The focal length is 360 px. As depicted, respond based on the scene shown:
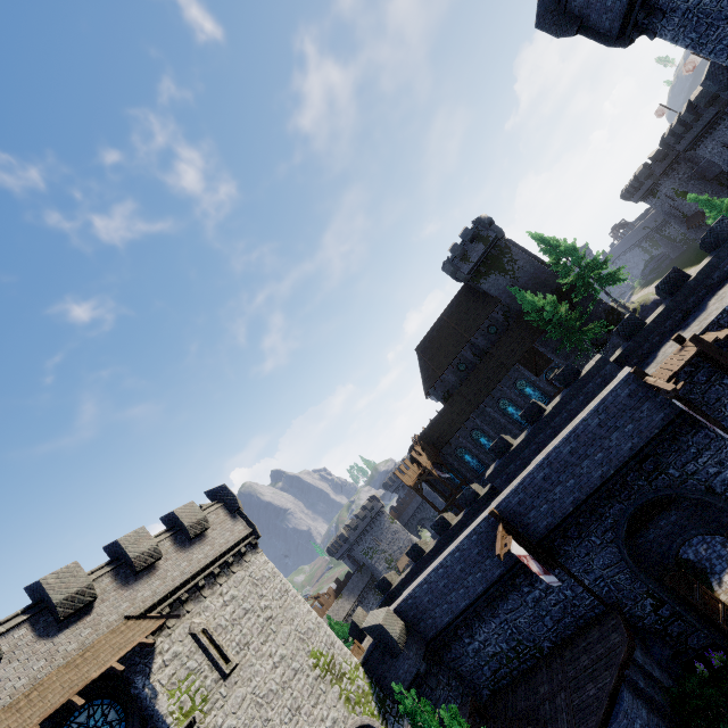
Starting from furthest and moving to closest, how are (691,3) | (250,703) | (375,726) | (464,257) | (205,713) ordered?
1. (464,257)
2. (375,726)
3. (250,703)
4. (205,713)
5. (691,3)

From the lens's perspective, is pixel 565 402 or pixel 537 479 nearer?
pixel 537 479

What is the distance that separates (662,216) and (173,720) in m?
96.5

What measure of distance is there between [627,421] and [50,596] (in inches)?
995

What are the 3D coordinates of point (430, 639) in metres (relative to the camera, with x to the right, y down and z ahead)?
(3.94, 16.32, 21.53)

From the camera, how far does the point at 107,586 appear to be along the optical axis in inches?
617

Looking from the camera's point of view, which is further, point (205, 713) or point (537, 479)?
point (537, 479)

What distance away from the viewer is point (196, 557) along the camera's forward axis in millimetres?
18828

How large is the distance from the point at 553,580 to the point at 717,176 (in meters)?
66.8

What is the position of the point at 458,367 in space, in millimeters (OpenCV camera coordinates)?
(12435, 521, 47656)

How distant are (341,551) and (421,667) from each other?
5482 centimetres

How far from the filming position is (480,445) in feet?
145

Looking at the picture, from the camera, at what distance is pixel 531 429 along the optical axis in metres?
22.0

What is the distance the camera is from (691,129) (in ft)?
140

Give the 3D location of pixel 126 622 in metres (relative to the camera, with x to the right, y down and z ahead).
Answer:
(-9.73, 10.61, 14.93)

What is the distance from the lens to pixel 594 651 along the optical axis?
671 inches

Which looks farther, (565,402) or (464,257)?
(464,257)

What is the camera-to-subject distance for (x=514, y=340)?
139ft

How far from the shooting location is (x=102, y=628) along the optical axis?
569 inches

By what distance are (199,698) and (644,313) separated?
142ft

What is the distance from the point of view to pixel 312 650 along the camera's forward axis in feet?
61.8

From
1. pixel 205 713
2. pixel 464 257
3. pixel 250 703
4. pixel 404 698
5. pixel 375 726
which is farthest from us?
pixel 464 257

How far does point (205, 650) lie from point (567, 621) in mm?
17944
